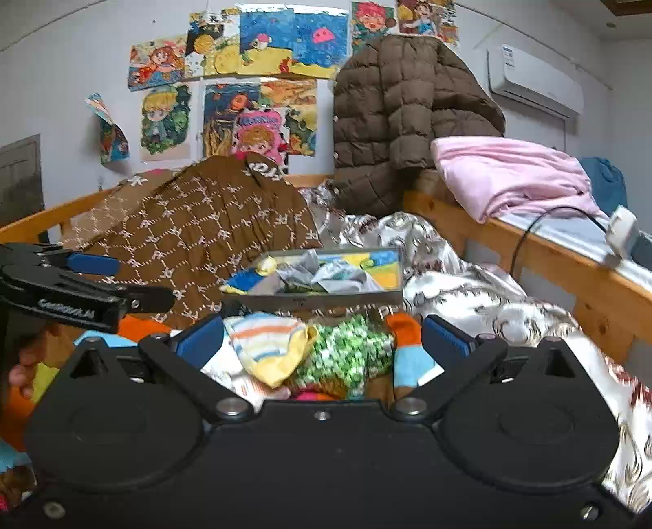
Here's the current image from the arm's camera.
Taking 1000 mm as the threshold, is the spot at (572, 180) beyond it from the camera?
No.
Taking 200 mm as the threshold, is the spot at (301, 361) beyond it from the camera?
Yes.
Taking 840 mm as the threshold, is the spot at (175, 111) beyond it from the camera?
Yes.
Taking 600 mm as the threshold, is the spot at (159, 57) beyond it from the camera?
Yes.
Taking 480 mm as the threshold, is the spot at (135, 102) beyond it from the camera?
Yes.
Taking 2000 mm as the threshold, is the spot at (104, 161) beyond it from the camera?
No.
